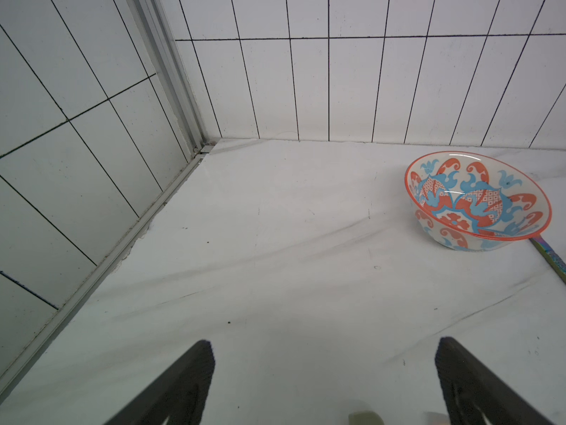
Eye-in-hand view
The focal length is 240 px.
- how much to nudge the hand left or right for the round bowl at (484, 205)
- 18.1cm to the right
- How much approach distance remains between the fingertips and the round bowl?
- 17.0cm
